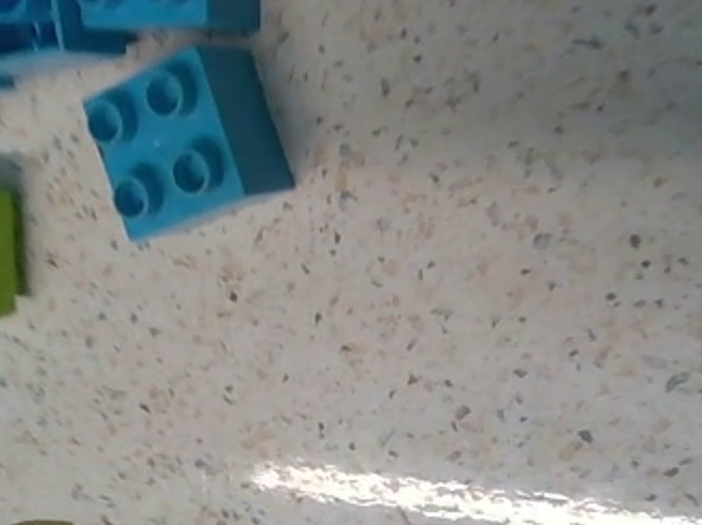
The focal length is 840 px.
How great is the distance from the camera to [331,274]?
18.3 cm

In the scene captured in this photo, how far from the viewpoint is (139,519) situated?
0.219 meters

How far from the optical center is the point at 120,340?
21.2cm

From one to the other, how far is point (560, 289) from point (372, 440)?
0.055m

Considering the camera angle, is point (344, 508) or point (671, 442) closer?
point (671, 442)

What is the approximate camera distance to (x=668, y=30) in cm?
14.4

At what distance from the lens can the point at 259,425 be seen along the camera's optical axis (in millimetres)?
198

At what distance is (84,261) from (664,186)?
14.0cm

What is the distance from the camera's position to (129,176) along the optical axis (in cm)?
17.4

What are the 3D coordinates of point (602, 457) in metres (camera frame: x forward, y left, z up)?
(0.162, -0.050, -0.039)

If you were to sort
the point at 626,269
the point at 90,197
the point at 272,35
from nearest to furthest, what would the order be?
1. the point at 626,269
2. the point at 272,35
3. the point at 90,197

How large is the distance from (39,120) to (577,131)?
0.133 metres

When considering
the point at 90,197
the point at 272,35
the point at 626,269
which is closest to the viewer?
the point at 626,269

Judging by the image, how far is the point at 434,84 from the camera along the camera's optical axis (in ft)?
0.543

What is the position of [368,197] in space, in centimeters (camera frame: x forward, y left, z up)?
(17.6, -0.4, 1.4)

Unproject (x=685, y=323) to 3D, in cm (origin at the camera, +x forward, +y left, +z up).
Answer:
(15.1, -6.3, -1.1)

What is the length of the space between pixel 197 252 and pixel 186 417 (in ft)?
0.134

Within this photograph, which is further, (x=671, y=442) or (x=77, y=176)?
(x=77, y=176)

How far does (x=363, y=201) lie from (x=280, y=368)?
0.044 metres

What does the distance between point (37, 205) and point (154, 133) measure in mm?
60

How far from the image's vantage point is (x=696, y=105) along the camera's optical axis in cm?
14.4

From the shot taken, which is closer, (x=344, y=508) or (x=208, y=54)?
(x=208, y=54)

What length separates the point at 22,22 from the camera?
184 millimetres
